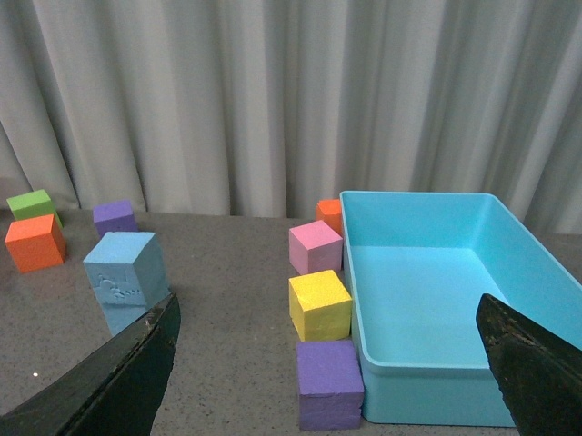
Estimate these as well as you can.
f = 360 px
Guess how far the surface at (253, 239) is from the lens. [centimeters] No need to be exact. 64 centimeters
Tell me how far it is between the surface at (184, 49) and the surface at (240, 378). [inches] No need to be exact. 19 inches
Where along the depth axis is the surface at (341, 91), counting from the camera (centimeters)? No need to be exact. 60 centimeters
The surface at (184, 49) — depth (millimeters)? 555 millimeters
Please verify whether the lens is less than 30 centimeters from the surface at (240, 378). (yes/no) no
